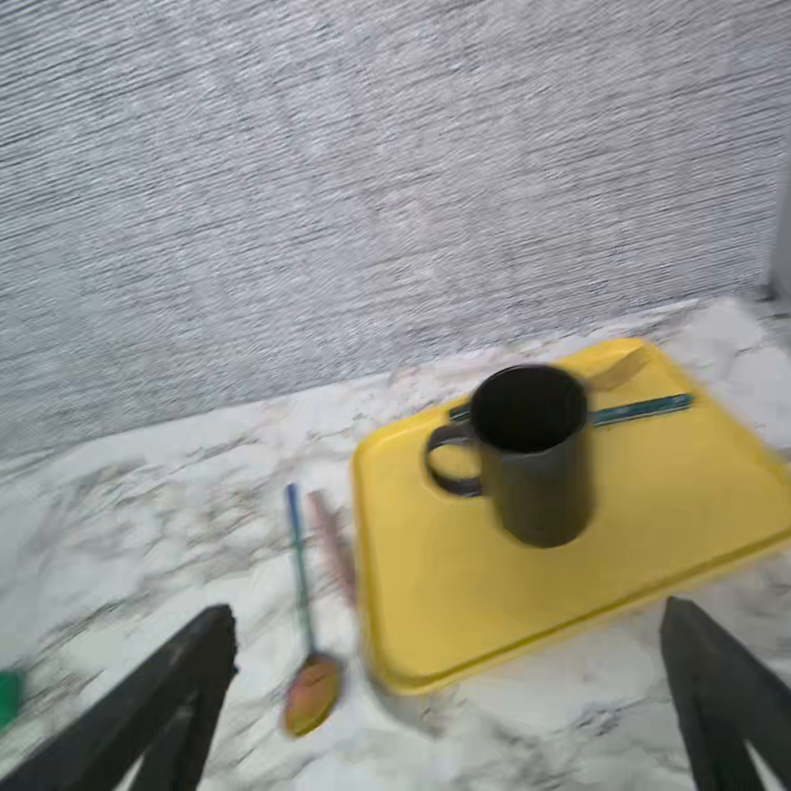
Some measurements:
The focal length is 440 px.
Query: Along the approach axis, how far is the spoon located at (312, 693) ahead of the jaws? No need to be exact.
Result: 10 cm
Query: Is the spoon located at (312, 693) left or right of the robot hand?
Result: left
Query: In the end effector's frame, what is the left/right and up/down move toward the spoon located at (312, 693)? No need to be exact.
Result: 8 cm to the left, then 20 cm down
